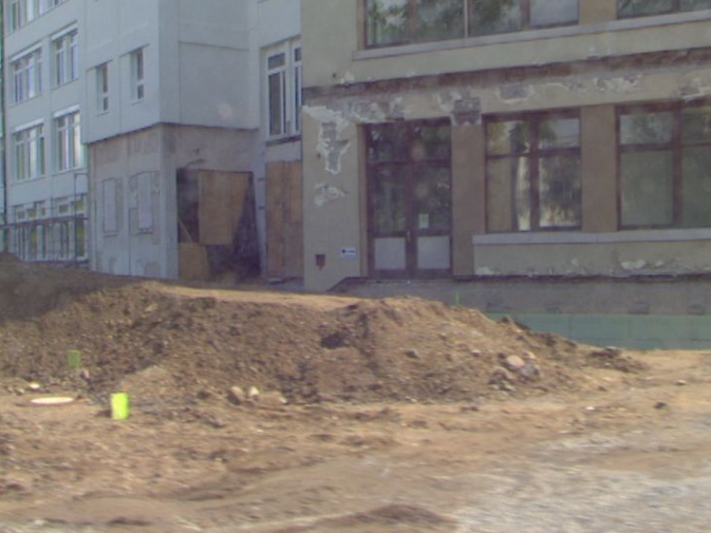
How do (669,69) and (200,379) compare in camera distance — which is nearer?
(200,379)

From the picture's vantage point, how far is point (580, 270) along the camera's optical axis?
22.2 metres

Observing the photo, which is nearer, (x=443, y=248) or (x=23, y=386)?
(x=23, y=386)

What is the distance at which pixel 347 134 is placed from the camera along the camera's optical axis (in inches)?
968

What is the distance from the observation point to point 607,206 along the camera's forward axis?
22.2m

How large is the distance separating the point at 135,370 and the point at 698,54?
1420 cm

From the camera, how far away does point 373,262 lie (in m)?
24.6

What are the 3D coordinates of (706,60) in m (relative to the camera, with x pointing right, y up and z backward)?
(7.10, 4.02, -21.22)

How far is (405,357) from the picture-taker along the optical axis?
493 inches

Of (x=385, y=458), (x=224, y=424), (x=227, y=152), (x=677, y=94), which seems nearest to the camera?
(x=385, y=458)

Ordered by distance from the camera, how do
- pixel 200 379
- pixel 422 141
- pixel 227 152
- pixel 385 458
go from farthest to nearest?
pixel 227 152 > pixel 422 141 > pixel 200 379 > pixel 385 458

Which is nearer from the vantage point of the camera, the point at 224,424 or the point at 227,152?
the point at 224,424

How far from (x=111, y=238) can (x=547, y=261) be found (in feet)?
69.8

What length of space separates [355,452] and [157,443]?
1.71 metres

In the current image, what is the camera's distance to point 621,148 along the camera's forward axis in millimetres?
22058

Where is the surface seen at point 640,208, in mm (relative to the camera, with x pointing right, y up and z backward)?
(7465, 1471, -27400)

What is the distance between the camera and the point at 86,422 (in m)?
9.83

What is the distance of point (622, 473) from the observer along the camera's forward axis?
7917mm

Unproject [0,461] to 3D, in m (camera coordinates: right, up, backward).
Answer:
(-2.72, -1.44, -7.87)

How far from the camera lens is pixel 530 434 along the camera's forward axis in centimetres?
978

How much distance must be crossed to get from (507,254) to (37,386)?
12.7 metres

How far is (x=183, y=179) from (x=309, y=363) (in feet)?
94.6

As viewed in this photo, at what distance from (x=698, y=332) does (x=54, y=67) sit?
41.0 m
